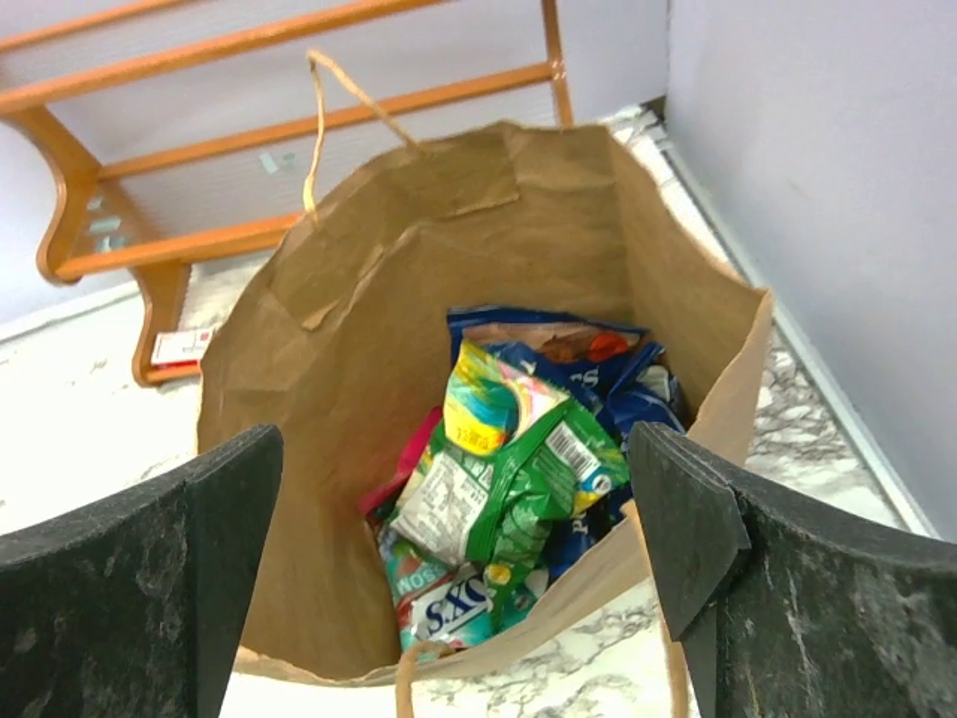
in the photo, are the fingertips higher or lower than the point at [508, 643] Higher
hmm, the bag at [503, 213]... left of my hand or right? Right
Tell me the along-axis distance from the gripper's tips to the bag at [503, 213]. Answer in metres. 0.197 metres
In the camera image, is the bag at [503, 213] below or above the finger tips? Above
